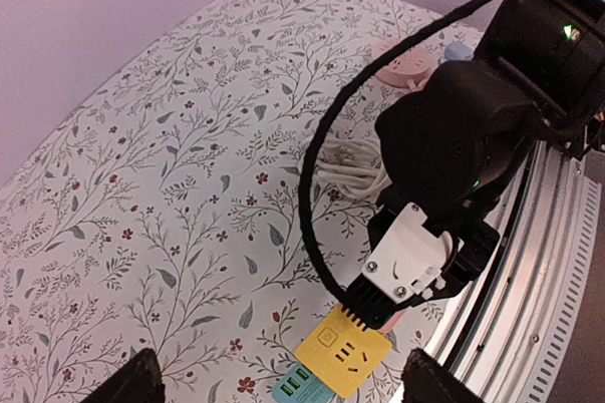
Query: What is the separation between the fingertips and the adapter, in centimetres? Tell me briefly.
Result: Distance is 17.8 cm.
